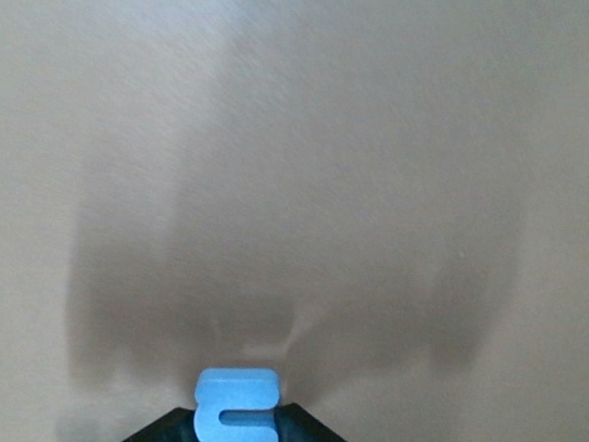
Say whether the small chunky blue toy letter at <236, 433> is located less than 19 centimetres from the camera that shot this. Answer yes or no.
yes
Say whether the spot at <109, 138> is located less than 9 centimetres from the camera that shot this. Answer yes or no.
no
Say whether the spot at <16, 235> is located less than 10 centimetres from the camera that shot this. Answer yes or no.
no
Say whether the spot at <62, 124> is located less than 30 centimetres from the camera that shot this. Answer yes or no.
yes
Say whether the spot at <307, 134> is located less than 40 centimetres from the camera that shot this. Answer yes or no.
yes
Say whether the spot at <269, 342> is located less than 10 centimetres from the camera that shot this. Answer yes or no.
no
